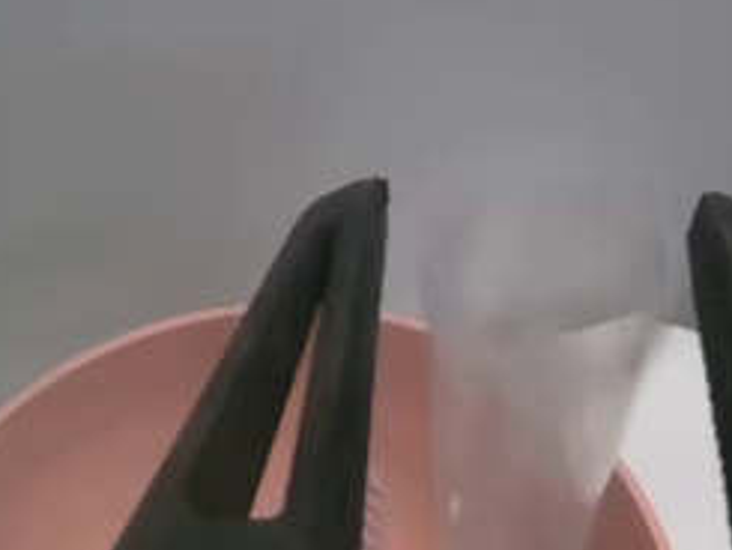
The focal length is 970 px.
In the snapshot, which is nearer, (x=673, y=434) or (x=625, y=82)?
(x=625, y=82)

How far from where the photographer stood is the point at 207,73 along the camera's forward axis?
0.777ft

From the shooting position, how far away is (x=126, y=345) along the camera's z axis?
0.711 feet

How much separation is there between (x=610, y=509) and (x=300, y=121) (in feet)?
0.406

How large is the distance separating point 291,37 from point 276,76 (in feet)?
0.036

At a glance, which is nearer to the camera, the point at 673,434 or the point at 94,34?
the point at 94,34

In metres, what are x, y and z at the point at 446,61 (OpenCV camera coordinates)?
(0.022, -0.056, 0.254)

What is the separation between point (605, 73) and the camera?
27.0cm

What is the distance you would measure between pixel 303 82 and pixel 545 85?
0.228 feet

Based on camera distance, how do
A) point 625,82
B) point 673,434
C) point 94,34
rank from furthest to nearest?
point 673,434 → point 625,82 → point 94,34

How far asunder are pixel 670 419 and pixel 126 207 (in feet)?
0.598

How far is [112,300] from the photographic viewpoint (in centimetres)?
27.7

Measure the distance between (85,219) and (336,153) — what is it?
0.219ft

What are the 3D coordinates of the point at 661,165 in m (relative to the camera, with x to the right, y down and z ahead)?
(0.095, -0.035, 0.303)

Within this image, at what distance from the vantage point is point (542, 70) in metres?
0.263

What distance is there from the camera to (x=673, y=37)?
26.9 centimetres

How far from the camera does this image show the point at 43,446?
0.678 feet

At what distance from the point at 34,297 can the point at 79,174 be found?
0.138 feet

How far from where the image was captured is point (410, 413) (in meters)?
0.233

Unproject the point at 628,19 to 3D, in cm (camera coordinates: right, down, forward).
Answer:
(7.3, -7.0, 26.0)

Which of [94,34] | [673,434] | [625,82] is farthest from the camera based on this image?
[673,434]

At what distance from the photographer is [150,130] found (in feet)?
0.797
